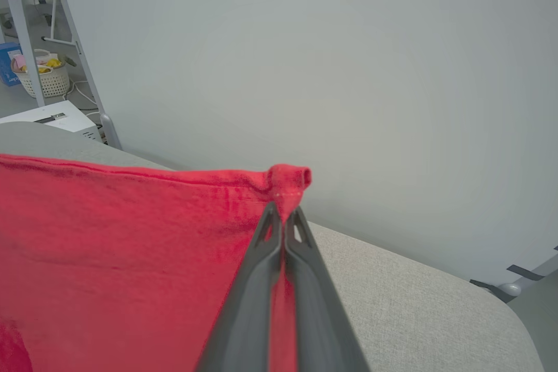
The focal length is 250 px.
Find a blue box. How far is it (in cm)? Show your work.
Pixel: (1, 52)
Edges: (2, 44), (10, 85)
Span in pixels = √((10 - 2)² + (85 - 44)²) = 42 px
True span ≈ 23.1 cm
Distance from the camera = focal length × true span / span in pixels = 250 × 23.1 / 42 = 137.5 cm
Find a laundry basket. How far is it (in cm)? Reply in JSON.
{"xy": [54, 79], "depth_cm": 127.5}
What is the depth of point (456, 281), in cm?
39.9
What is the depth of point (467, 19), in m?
0.319
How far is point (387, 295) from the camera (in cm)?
34.6
